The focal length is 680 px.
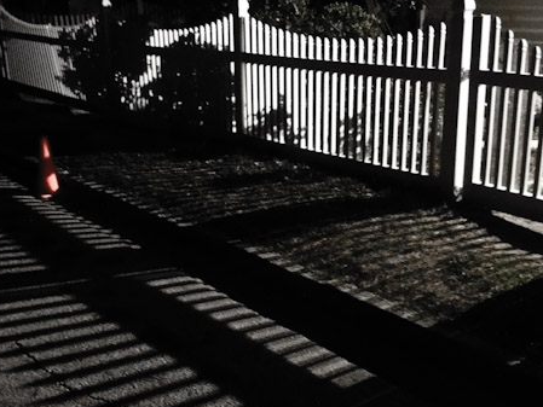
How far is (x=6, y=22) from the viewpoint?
14.2 meters

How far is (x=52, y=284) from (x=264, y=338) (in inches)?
65.4

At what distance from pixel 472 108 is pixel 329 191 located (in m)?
1.51

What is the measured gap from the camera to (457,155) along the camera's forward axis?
5817mm

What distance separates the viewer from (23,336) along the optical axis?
12.8 feet

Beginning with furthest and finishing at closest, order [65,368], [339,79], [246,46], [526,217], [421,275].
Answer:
[246,46] > [339,79] > [526,217] > [421,275] > [65,368]

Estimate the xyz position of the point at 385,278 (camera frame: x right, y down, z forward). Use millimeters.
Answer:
(743, 491, 4430)

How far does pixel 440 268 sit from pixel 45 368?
2.61 meters

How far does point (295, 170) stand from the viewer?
7233 mm

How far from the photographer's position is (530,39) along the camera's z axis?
34.5 feet

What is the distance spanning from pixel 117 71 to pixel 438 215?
6.58 m

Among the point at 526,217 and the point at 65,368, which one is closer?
the point at 65,368

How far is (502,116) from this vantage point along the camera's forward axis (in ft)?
18.1

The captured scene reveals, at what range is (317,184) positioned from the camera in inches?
264

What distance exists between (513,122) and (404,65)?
1130 mm

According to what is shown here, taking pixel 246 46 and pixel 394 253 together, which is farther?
pixel 246 46

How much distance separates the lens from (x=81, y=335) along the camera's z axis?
392 cm

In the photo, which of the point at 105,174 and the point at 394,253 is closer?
the point at 394,253

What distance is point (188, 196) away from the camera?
650 centimetres

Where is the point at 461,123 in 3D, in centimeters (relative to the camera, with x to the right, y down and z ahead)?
(159, -66, 573)

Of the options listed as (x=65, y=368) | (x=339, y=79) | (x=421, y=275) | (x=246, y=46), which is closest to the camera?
(x=65, y=368)

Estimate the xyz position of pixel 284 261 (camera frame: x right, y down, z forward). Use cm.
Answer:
(9, 41, 478)

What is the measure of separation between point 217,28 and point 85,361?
5750mm
